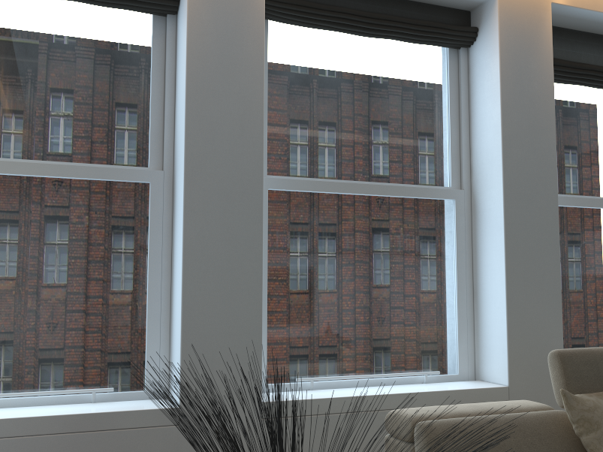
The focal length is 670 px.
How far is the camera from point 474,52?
4172 millimetres

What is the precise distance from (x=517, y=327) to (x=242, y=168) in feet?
5.98

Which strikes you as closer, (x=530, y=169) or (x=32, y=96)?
(x=32, y=96)

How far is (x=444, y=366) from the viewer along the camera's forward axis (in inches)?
157

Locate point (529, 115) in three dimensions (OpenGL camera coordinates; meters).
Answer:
(1.37, 0.66, -3.95)

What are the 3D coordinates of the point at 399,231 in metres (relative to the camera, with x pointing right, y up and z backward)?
(0.58, -0.03, -3.96)

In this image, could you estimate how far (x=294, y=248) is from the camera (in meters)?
3.73

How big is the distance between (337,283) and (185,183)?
43.1 inches

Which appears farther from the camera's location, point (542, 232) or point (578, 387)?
point (542, 232)

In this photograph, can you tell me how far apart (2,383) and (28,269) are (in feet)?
1.78

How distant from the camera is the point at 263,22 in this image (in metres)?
3.44

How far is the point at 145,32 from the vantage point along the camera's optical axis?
361 centimetres

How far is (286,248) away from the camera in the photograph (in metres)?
3.72

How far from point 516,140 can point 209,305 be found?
2.05 metres

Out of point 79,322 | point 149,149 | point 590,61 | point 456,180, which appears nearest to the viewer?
point 79,322

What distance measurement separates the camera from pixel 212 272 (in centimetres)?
323

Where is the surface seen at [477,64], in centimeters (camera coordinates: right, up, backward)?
(110, 101, -413)

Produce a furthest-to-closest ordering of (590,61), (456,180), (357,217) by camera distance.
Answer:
(590,61) → (456,180) → (357,217)

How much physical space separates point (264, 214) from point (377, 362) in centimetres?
108

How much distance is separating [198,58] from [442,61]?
169 cm

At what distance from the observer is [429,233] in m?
4.03

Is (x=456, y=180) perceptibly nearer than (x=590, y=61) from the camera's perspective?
Yes

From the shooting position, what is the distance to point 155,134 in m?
3.57
